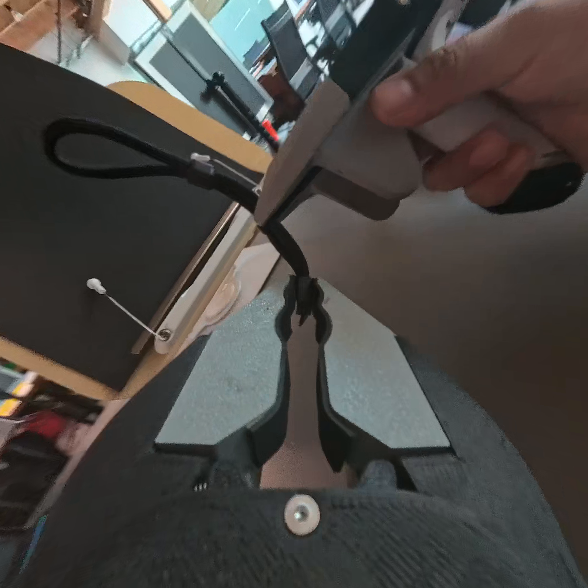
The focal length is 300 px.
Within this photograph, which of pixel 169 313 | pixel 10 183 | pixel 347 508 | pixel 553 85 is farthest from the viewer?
pixel 10 183

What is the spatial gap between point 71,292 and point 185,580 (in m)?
0.325

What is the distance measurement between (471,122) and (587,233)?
0.351 ft

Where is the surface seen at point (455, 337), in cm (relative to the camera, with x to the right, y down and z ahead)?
(10.7, 2.8, 19.0)

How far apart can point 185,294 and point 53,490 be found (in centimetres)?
48.6

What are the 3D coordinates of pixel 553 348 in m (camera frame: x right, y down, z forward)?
(0.137, 0.029, 0.150)

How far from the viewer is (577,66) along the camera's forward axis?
0.369 ft

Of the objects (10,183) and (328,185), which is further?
(10,183)

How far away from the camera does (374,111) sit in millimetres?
132

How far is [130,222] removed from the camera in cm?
32.9

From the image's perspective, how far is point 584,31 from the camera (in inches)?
4.22

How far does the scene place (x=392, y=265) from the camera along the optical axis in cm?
26.8

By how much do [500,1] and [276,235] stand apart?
6.69 inches

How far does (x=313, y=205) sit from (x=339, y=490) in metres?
0.439

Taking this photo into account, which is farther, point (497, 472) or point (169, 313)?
point (169, 313)

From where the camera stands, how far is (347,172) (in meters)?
0.137

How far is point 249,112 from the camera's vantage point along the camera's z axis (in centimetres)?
87.2

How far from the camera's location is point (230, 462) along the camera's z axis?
0.205 ft

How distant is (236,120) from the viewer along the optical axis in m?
0.887

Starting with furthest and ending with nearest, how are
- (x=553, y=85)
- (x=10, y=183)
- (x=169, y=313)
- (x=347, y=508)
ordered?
(x=10, y=183) > (x=169, y=313) > (x=553, y=85) > (x=347, y=508)

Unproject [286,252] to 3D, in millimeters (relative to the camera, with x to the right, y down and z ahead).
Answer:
(-3, -20, 144)

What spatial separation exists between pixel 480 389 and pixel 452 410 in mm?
118
